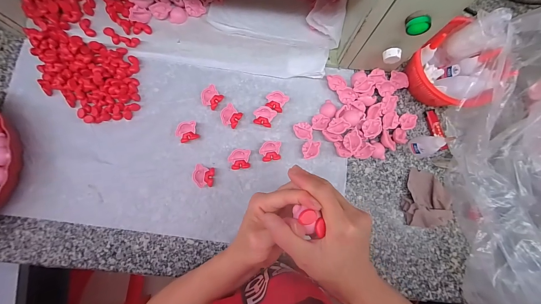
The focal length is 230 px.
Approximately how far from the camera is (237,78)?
426mm

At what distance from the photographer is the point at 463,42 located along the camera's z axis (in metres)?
0.375

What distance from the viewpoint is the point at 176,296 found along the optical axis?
30.8 centimetres

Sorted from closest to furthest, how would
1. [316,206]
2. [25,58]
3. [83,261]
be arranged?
[316,206] → [83,261] → [25,58]

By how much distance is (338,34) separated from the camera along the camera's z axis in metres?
0.408

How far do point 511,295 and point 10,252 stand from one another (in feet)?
2.461

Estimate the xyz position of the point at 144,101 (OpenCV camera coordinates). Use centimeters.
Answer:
(-22.4, -8.9, 41.7)

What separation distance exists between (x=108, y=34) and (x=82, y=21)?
0.051 metres

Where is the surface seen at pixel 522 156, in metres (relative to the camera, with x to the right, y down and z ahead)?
(0.392, 0.007, 0.364)

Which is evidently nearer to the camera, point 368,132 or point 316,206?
point 316,206

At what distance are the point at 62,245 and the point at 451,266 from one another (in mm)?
639

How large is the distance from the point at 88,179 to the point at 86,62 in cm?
20.2

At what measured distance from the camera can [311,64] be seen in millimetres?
422

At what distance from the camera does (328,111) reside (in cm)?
41.7

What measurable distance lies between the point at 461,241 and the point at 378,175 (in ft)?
0.570

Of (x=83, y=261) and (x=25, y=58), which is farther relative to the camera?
(x=25, y=58)

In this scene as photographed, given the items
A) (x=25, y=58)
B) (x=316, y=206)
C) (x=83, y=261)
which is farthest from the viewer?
(x=25, y=58)

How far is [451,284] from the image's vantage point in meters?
0.391

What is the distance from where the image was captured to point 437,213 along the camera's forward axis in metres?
0.384

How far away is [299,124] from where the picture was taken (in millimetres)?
405

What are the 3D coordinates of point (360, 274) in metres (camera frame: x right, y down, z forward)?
(0.083, 0.114, 0.217)

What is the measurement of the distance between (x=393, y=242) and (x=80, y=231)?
0.515 m

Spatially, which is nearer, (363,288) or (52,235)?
(363,288)
